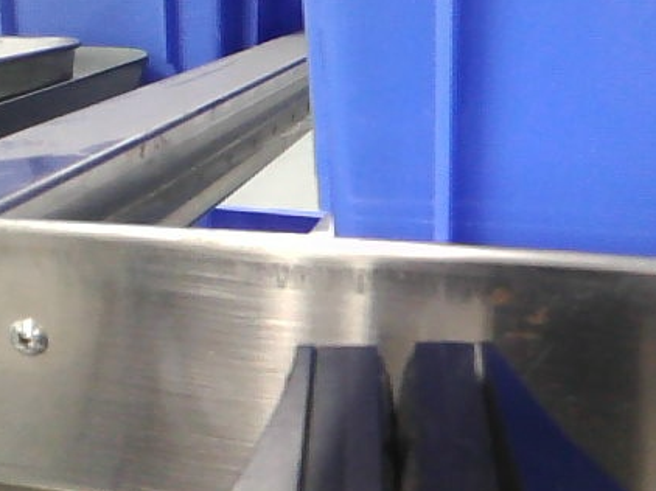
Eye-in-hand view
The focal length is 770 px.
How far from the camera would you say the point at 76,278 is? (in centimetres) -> It's roughly 18cm from the lens.
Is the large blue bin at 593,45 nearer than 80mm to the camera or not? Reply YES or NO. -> NO
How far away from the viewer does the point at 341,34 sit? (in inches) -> The depth is 7in.
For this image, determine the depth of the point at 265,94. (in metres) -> Looks like 0.37m.
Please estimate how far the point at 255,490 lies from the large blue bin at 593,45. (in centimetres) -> My estimate is 13cm.
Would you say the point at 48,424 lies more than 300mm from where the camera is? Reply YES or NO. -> NO
